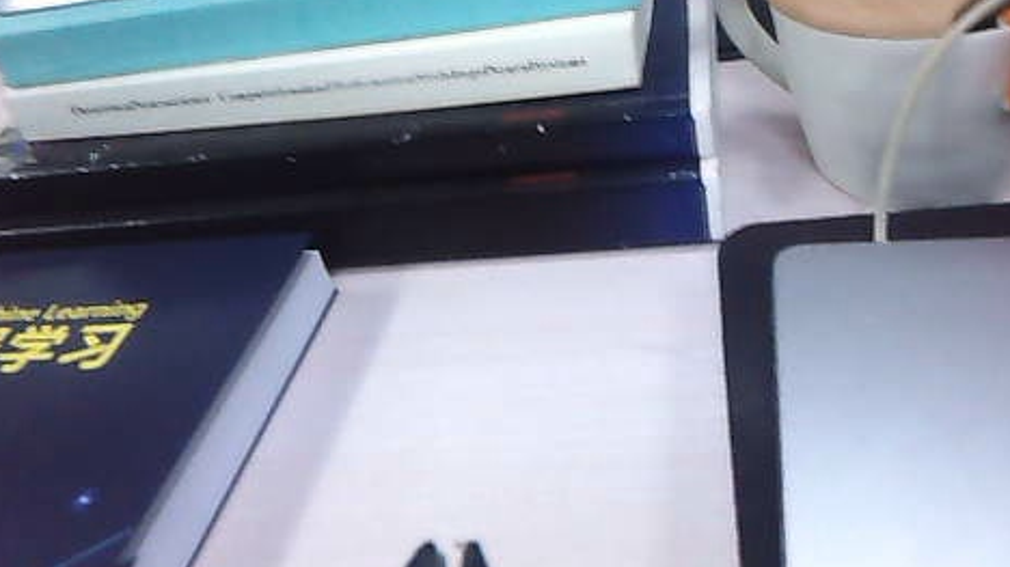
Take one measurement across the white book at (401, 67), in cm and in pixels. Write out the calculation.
Physical size ~ 21.1 cm
Opposite edges: (123, 135), (650, 7)
Size in the image = sqrt((650 - 123)**2 + (135 - 7)**2) = 542 px
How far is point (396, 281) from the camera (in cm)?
35.8
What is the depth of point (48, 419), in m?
0.295
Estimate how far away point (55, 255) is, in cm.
37.3
